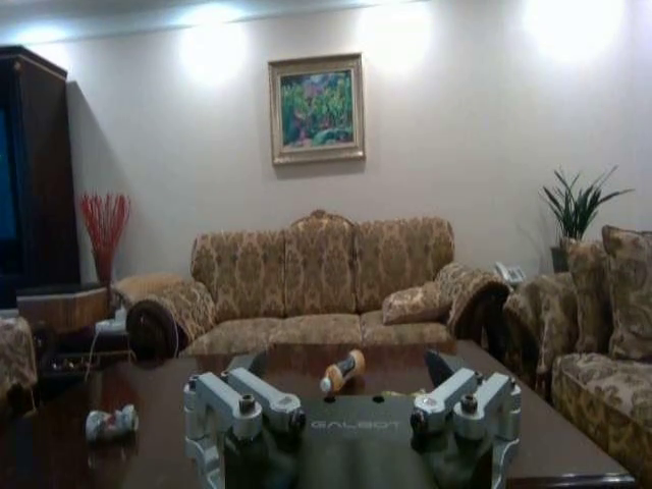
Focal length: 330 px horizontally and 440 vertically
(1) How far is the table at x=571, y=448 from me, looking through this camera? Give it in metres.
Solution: about 0.75 m
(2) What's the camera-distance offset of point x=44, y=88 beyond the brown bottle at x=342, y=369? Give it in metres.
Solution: about 1.53 m
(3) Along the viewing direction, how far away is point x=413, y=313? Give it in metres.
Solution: about 1.99 m
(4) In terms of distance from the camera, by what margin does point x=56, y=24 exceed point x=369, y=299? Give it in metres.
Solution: about 0.44 m
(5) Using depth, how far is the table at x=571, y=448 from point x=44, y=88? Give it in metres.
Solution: about 3.65 m
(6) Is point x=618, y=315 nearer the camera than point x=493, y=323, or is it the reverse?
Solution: point x=618, y=315
